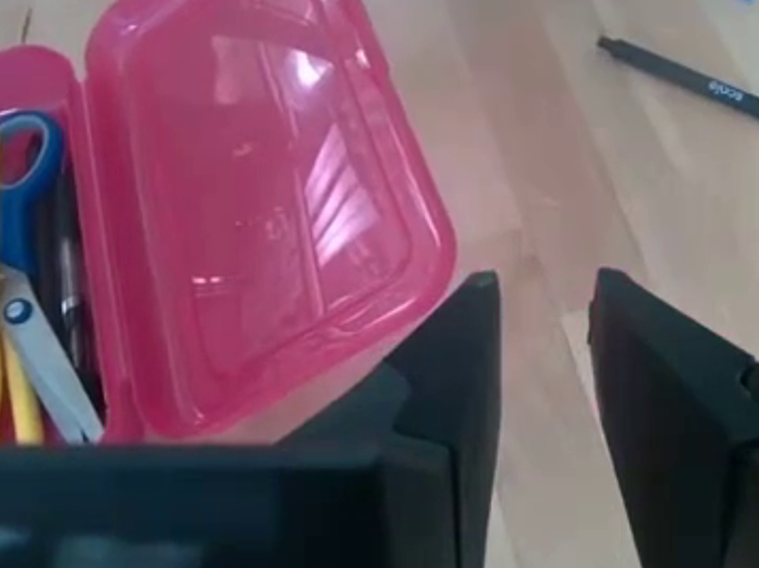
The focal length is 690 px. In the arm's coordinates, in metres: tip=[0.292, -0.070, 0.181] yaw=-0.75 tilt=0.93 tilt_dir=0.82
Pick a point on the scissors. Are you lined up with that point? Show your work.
Scissors: pixel (22, 322)
Going straight down, the gripper lands at: (500, 514)
Offset right in the image ~ -0.199 m
Offset up in the image ~ 0.069 m
Image right, in the arm's axes = (cos(yaw), sin(yaw)) = (cos(-0.75), sin(-0.75)) = (0.732, -0.682)
Image up, in the arm's axes = (-sin(yaw), cos(yaw)) = (0.682, 0.732)
Move = offset right * image right + offset up * image up = -0.199 * (0.732, -0.682) + 0.069 * (0.682, 0.732) = (-0.099, 0.186) m
Goal = tip + move = (0.292, -0.070) + (-0.099, 0.186) = (0.193, 0.116) m
Length of the move = sqrt((-0.099)**2 + 0.186**2) = 0.211 m
Lined up (within 0.02 m)? 0.211 >= 0.02, so no
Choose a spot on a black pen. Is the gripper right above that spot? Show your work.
Black pen: pixel (628, 54)
Going straight down, the gripper lands at: (500, 514)
Offset right in the image ~ 0.071 m
Offset up in the image ~ 0.229 m
Image right, in the arm's axes = (cos(yaw), sin(yaw)) = (cos(-0.75), sin(-0.75)) = (0.732, -0.682)
Image up, in the arm's axes = (-sin(yaw), cos(yaw)) = (0.682, 0.732)
Move = offset right * image right + offset up * image up = 0.071 * (0.732, -0.682) + 0.229 * (0.682, 0.732) = (0.208, 0.119) m
Goal = tip + move = (0.292, -0.070) + (0.208, 0.119) = (0.500, 0.049) m
Length of the move = sqrt(0.208**2 + 0.119**2) = 0.240 m
Lined up (within 0.02 m)? 0.240 >= 0.02, so no
